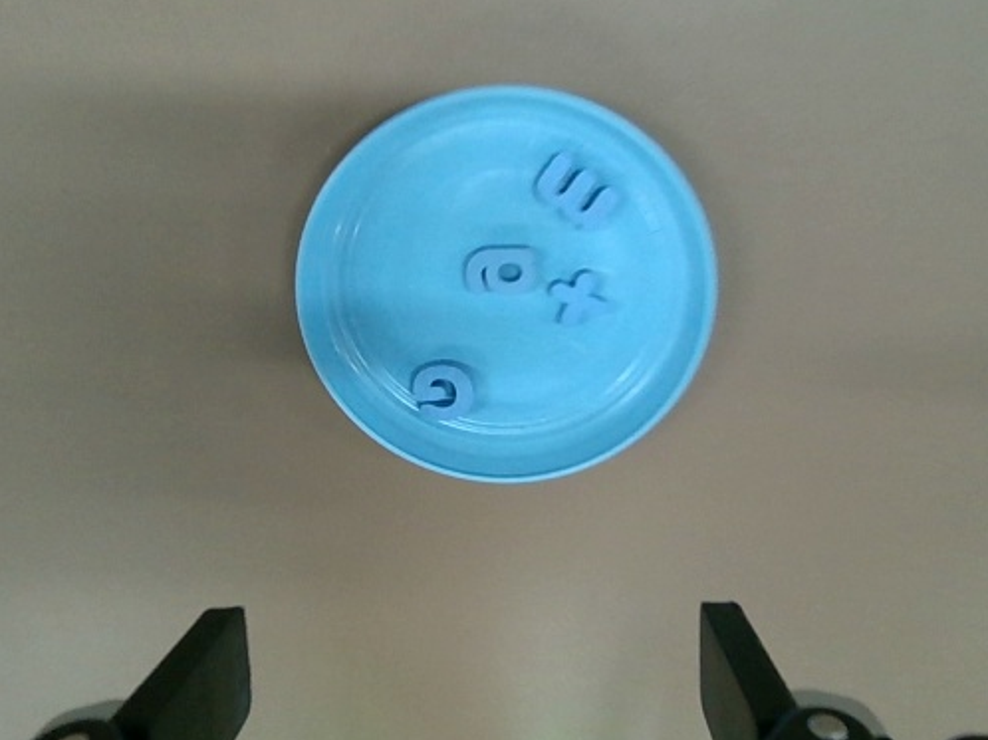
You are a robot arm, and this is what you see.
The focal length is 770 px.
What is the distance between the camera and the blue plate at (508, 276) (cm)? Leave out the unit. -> 37.5
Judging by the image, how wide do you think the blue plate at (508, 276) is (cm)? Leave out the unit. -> 19.4
